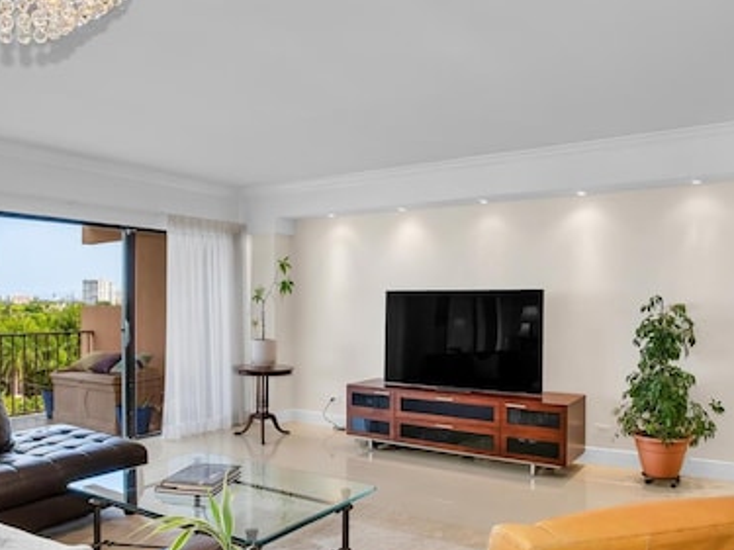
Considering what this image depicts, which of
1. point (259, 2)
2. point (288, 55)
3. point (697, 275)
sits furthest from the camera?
point (697, 275)

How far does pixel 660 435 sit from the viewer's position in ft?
15.7

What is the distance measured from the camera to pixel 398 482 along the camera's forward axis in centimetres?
488

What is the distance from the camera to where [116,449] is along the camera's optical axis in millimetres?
3852

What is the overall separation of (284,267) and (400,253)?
1330mm

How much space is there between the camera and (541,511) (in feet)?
13.7

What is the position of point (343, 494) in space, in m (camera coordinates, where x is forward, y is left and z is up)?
(3.13, 0.12, -1.09)

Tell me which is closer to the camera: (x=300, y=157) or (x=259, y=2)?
(x=259, y=2)

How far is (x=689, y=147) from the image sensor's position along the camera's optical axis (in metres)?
4.87

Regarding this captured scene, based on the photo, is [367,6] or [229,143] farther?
[229,143]

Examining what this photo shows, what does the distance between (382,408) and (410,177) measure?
7.18 ft

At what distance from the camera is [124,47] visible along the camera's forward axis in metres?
3.25

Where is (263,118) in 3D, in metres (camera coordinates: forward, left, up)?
(4.51, 0.73, 1.09)

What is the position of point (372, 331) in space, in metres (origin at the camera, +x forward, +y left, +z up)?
(6.73, -0.05, -0.61)

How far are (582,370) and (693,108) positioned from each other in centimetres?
227

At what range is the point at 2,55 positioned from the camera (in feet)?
11.0

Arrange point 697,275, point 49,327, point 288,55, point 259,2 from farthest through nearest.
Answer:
point 49,327 > point 697,275 > point 288,55 > point 259,2

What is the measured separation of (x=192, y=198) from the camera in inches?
262

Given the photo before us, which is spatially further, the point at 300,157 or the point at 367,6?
the point at 300,157

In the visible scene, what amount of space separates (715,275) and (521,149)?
1.78 metres

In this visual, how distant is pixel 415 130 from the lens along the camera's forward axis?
4.84 m

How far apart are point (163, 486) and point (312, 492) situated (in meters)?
0.77

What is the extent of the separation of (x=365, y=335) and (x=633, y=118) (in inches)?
132
